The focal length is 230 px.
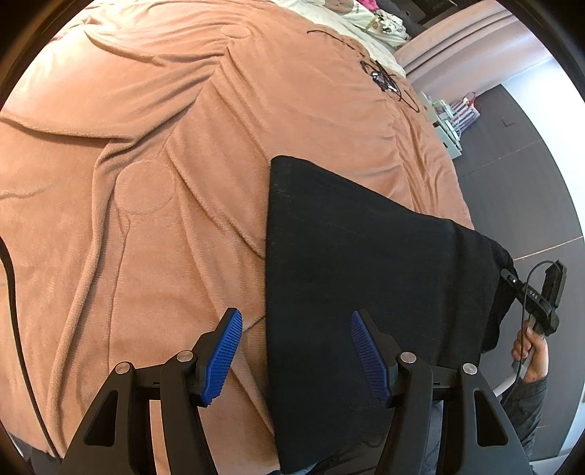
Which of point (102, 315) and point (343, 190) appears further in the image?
point (343, 190)

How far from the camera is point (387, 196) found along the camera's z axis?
0.322 m

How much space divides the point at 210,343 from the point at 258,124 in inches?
8.98

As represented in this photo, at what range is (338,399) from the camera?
0.563 feet

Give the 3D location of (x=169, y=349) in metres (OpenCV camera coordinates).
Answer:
(-0.084, 0.065, 0.128)

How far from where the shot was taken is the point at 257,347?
0.539 ft

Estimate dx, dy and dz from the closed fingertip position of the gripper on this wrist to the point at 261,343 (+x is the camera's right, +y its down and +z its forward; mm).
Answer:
(-24, 35, 36)

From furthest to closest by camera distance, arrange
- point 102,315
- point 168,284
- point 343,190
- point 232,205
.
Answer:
point 343,190, point 232,205, point 168,284, point 102,315

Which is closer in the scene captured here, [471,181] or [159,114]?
[159,114]

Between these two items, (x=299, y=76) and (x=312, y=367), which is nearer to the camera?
(x=312, y=367)

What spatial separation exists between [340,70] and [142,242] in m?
0.490

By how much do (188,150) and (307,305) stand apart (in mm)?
173

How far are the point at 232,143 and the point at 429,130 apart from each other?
2.148 feet

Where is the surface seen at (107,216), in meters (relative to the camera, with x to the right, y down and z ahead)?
(-0.135, -0.027, 0.122)

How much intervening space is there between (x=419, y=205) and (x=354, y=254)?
0.887ft

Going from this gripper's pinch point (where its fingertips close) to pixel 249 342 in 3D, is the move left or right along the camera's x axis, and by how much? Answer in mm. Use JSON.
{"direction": "left", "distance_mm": 33}

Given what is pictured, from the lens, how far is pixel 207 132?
18.5cm

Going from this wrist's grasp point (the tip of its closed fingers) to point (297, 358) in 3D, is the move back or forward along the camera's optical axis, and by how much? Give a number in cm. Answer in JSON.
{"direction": "forward", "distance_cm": 4.1}

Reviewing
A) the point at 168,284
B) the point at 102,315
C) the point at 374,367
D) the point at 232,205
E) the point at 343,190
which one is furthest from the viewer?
the point at 343,190

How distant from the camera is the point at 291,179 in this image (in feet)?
0.692

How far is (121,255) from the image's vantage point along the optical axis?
0.126m

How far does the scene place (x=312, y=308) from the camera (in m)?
0.191

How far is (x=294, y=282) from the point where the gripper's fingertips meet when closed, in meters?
0.063

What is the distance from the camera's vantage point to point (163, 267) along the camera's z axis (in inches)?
5.58

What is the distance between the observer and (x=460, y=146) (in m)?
1.277

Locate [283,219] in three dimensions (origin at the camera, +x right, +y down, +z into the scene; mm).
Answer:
(-8, -31, 200)

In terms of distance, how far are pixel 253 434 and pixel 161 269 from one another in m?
0.148
